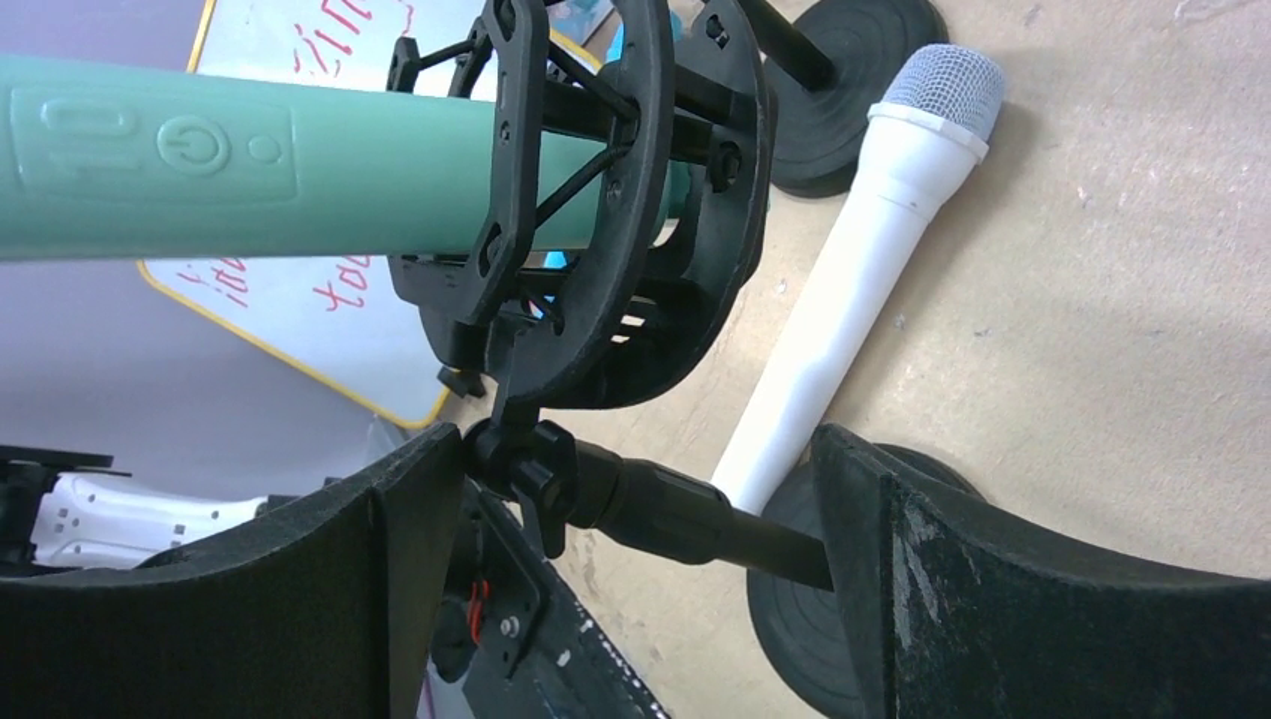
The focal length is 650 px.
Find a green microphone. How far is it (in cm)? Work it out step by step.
Location: (165, 164)
Edge pixels: (247, 81), (247, 255)
Size in the image = 255 - 81 = 174 px
Actual size: about 3.0 cm
Depth = focal length * actual size / size in the image = 650 * 3.0 / 174 = 11.2 cm
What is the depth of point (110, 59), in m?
0.497
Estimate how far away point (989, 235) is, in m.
0.264
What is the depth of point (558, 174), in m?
0.121
